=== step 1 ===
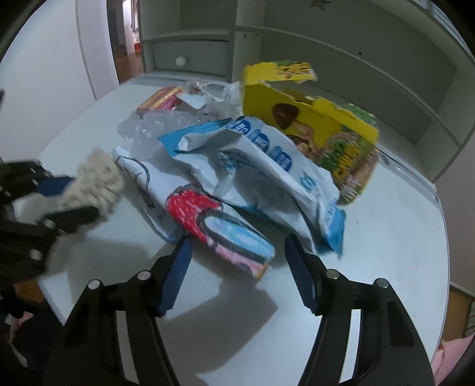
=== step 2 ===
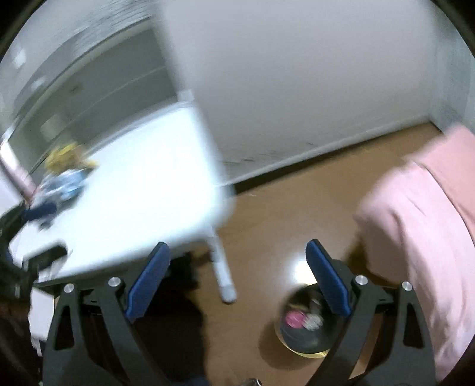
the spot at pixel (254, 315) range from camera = 618 mm
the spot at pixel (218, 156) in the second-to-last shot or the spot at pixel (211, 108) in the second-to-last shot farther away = the spot at pixel (211, 108) in the second-to-last shot
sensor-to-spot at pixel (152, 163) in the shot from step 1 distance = 126 mm
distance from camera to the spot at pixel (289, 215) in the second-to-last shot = 117 mm
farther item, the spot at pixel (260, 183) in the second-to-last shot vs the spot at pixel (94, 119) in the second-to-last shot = the spot at pixel (94, 119) in the second-to-last shot
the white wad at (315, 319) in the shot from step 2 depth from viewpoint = 494 mm
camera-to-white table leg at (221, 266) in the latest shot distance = 756 mm
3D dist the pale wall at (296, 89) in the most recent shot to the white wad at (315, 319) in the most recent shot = 960 mm
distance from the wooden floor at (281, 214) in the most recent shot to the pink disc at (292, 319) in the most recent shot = 537 mm
